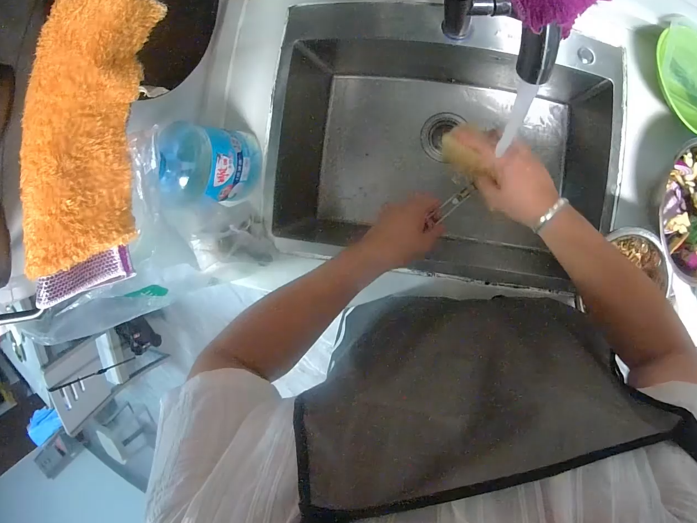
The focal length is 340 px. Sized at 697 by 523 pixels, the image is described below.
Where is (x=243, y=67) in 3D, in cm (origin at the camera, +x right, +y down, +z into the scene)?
(-20.5, -35.4, 53.5)

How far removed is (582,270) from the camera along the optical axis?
0.31m

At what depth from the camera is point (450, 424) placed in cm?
20.5

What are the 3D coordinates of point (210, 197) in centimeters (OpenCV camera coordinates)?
(-20.0, -8.9, 45.3)

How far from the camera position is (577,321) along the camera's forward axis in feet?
1.01

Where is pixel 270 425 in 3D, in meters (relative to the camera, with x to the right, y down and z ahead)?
(-0.062, 0.124, 0.234)

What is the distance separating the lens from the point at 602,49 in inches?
14.54

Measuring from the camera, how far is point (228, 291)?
1784mm

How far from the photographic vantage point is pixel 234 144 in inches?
18.75

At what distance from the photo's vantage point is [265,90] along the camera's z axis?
1.750ft

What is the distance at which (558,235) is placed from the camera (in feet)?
1.09

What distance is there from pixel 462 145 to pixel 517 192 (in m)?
0.09

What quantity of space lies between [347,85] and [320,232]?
34.9 cm

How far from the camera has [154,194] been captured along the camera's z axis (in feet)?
0.85
